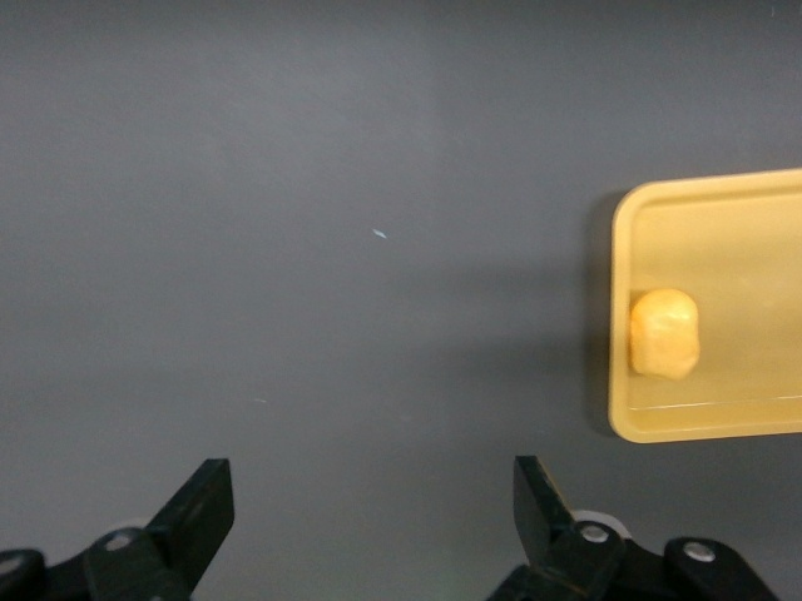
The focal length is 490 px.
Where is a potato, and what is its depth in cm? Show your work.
Position in the image: (664, 332)
Edge pixels: (664, 289), (664, 377)
Size in pixels = 377 - 289 = 88 px
Physical size ~ 8.3 cm
Depth = focal length * physical size / size in pixels = 490 * 8.3 / 88 = 46.2 cm
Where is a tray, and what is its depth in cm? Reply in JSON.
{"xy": [752, 420], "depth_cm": 49.6}
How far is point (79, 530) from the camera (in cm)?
58.2
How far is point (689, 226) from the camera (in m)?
0.46
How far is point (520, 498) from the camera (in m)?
0.14
